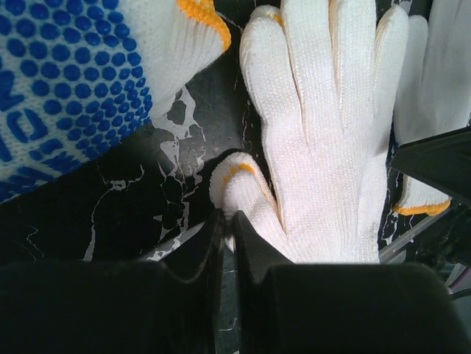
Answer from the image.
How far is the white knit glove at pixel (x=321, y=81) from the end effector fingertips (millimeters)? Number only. 84
